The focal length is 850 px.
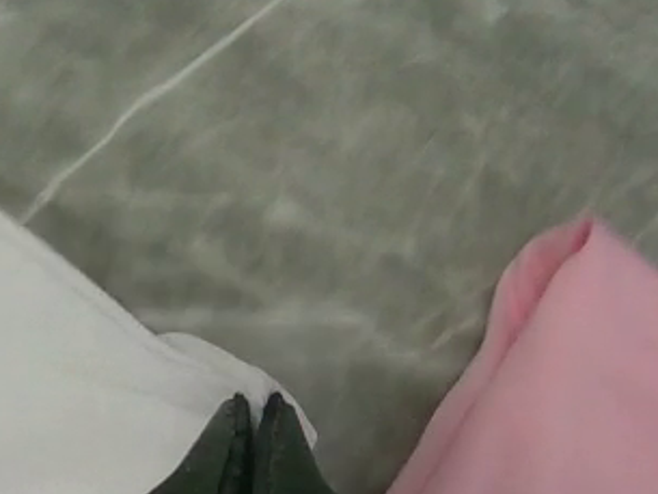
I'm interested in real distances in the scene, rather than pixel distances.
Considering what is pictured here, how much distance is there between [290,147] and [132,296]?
0.179 feet

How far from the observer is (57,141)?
20.0 centimetres

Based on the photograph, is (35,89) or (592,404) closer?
(35,89)

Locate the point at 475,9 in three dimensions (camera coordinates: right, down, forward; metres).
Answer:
(0.039, -0.063, 0.234)

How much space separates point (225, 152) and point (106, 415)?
7.0cm

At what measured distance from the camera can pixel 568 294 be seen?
8.41 inches

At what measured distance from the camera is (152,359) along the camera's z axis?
19.7cm

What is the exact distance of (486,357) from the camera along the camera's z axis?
22.0cm

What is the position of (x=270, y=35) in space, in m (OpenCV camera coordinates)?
(-0.015, -0.052, 0.216)

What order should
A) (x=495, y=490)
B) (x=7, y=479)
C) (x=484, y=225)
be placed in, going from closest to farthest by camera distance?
1. (x=7, y=479)
2. (x=495, y=490)
3. (x=484, y=225)

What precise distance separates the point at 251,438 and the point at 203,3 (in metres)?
0.126

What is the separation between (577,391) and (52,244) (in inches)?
5.34

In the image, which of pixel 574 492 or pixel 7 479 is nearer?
pixel 7 479

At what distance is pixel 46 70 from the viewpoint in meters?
0.200

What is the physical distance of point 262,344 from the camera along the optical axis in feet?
0.708

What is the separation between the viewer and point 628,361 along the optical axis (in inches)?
8.82

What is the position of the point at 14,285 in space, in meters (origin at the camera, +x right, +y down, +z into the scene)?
(-0.071, 0.009, 0.189)

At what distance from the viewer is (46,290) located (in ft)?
0.627

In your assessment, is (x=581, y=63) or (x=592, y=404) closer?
(x=592, y=404)

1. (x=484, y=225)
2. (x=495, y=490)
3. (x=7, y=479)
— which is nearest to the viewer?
(x=7, y=479)

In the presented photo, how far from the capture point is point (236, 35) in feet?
0.701

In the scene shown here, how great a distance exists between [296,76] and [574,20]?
8.2cm
